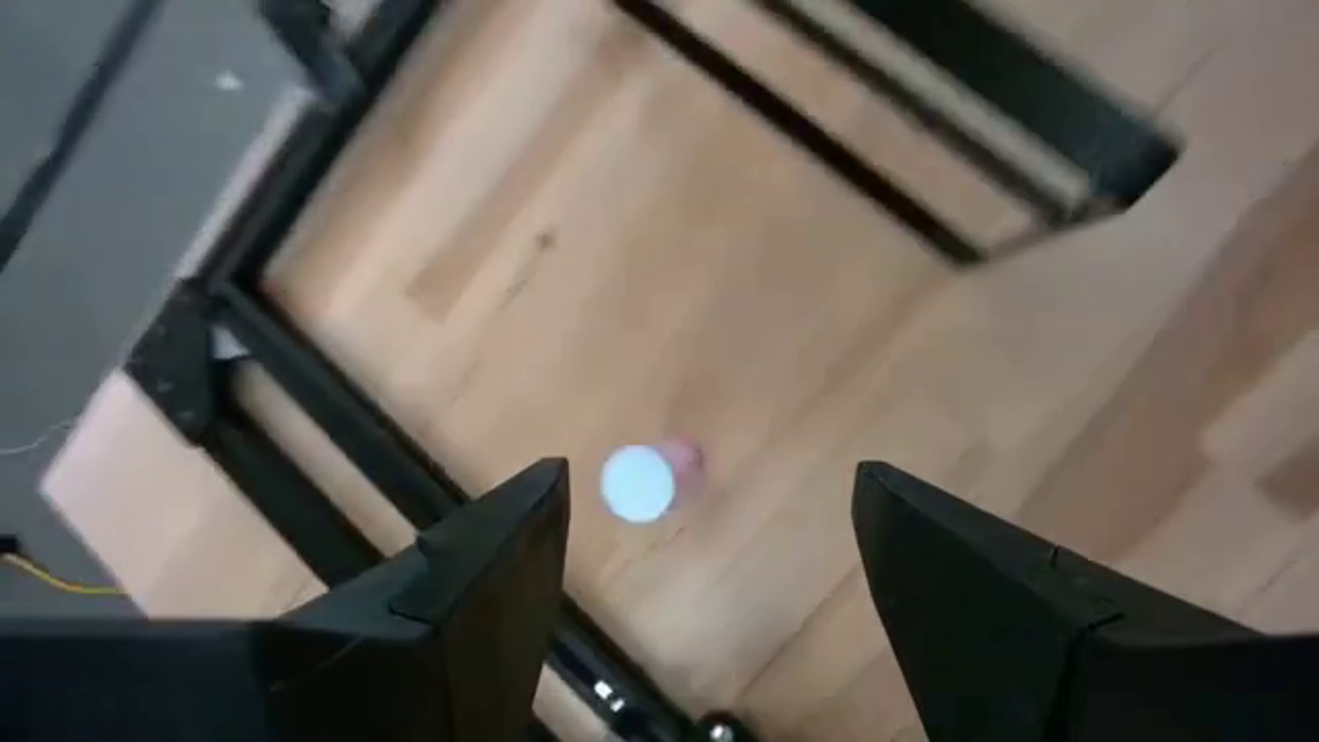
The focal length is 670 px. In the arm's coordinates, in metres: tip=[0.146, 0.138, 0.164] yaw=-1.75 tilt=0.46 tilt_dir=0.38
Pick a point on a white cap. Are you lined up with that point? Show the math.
White cap: pixel (639, 481)
Spot straight below the gripper: (795, 436)
Error right in the picture ~ -0.051 m
Error up in the picture ~ -0.013 m
Picture right, in the arm's axes = (cos(yaw), sin(yaw)) = (cos(-1.75), sin(-1.75)) = (-0.178, -0.984)
Picture up, in the arm's axes = (-sin(yaw), cos(yaw)) = (0.984, -0.178)
Move = error right * picture right + error up * picture up = -0.051 * (-0.178, -0.984) + (-0.013) * (0.984, -0.178) = (-0.004, 0.052) m
Goal = tip + move = (0.146, 0.138) + (-0.004, 0.052) = (0.142, 0.190) m
Distance to move = sqrt((-0.004)**2 + 0.052**2) = 0.052 m
Lined up (within 0.02 m)? 0.052 >= 0.02, so no
